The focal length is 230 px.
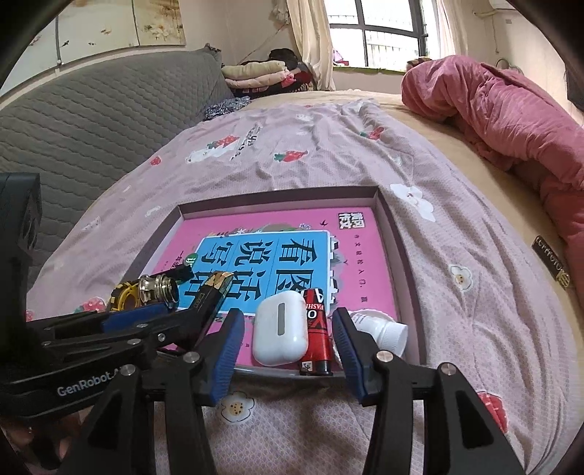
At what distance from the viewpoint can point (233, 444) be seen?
123 mm

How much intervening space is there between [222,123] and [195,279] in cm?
76.8

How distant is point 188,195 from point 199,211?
107 millimetres

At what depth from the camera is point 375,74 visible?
188.3 centimetres

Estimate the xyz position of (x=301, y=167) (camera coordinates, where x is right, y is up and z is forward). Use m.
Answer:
(0.021, 0.164, 0.396)

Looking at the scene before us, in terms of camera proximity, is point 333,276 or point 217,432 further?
point 333,276

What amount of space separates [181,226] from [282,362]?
0.892 ft

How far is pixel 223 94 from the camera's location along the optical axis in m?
1.31

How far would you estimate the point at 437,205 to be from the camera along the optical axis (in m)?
0.28

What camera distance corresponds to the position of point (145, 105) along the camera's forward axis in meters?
0.67

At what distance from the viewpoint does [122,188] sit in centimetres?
50.0

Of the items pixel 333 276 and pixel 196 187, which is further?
pixel 196 187

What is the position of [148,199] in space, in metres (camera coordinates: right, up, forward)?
(-0.319, 0.127, 0.419)

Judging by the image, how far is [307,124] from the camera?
577mm

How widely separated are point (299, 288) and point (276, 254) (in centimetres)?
5.4

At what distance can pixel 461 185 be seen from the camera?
0.998 ft

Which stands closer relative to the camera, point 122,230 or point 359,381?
point 359,381

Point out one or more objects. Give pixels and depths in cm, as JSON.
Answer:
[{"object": "brass fitting", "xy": [159, 289], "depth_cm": 19.0}, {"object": "red lighter", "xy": [317, 336], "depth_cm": 15.9}, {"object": "white pill bottle", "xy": [383, 331], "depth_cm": 12.3}, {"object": "black faceted lighter", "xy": [212, 292], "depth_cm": 19.2}, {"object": "white earbud case", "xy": [280, 334], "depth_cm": 14.7}, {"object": "yellow-black watch", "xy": [126, 296], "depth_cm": 19.3}]
